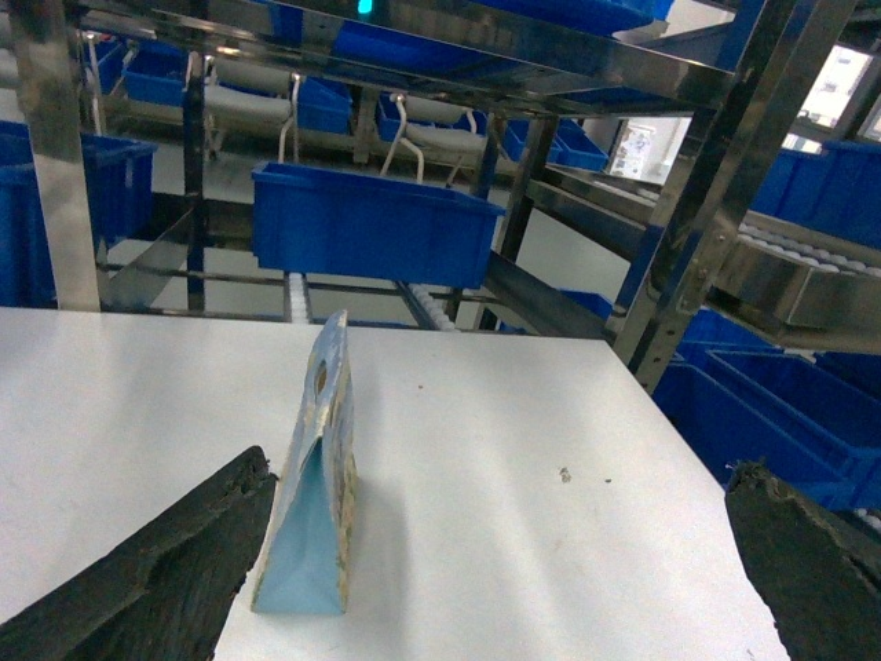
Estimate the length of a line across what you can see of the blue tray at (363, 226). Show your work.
Physical size ≈ 44.8 cm
Edges: (253, 213), (489, 242)
Apparent size = √((489 - 253)² + (242 - 213)²) = 238 px
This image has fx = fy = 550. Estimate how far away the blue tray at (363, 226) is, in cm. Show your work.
Depth = focal length × physical size / apparent size = 550 × 44.8 / 238 = 103.5 cm
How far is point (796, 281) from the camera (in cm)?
65.6
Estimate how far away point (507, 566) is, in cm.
41.1
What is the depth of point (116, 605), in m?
0.063
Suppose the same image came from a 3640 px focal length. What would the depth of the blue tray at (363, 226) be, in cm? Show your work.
Depth = focal length × physical size / apparent size = 3640 × 44.8 / 238 = 685.2 cm
